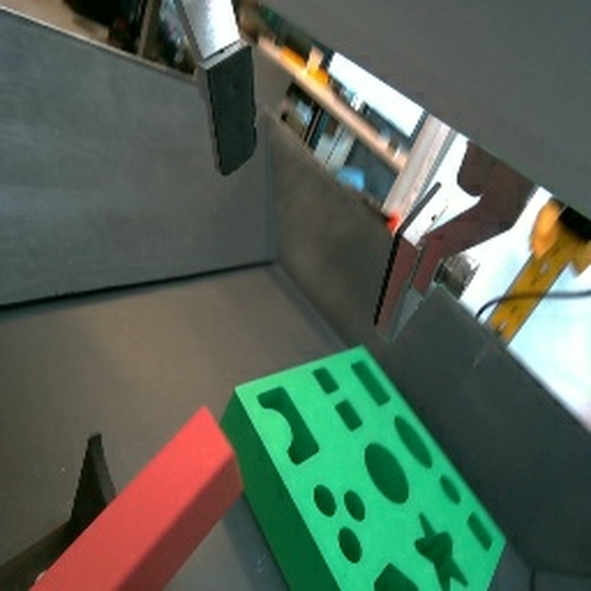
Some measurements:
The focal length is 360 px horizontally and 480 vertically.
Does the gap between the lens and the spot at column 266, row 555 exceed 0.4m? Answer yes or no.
no
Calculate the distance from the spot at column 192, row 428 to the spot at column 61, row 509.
approximately 0.156m
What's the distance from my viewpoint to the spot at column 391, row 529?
approximately 0.317m
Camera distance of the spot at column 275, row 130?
approximately 0.646m
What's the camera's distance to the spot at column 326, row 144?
approximately 2.737m
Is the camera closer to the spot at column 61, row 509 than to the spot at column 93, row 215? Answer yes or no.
yes
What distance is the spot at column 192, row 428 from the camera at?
approximately 0.167m
